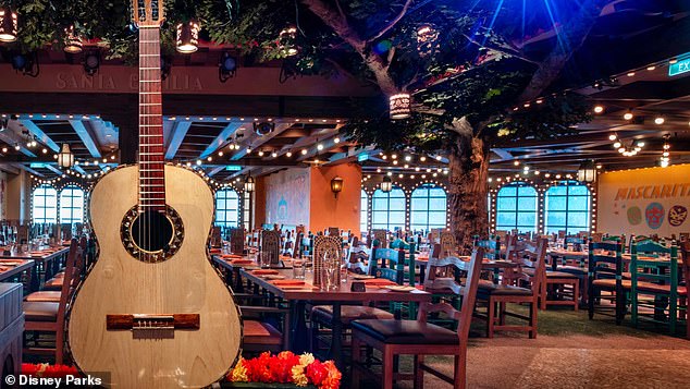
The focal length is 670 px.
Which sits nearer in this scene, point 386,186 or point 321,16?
point 321,16

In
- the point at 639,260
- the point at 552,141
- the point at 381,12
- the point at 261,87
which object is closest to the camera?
the point at 381,12

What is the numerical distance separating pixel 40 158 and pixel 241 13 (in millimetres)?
13755

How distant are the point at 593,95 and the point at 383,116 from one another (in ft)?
9.26

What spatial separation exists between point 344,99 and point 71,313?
7677mm

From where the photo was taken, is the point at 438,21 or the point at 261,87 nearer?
the point at 438,21

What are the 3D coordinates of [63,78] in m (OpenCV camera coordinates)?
(-3.80, -1.56, 9.01)

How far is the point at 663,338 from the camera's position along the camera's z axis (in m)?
6.77

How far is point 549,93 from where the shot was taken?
23.3ft

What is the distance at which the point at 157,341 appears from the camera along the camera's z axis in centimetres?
197

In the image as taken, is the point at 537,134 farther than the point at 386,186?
No

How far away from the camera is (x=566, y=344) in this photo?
6246mm

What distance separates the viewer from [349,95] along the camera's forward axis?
9.40 m

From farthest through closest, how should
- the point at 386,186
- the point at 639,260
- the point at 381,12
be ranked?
the point at 386,186 > the point at 639,260 > the point at 381,12

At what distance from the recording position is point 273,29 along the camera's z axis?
228 inches

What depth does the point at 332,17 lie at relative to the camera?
557 cm

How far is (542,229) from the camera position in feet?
73.0

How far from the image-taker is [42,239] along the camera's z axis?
980 centimetres

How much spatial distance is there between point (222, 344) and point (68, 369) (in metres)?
0.44

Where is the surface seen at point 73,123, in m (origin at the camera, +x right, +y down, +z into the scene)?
(-4.67, -1.22, 11.48)

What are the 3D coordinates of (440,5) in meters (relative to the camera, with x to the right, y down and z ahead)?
(0.78, -1.54, 5.45)

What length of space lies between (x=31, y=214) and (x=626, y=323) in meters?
25.9

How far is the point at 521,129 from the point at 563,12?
2510mm
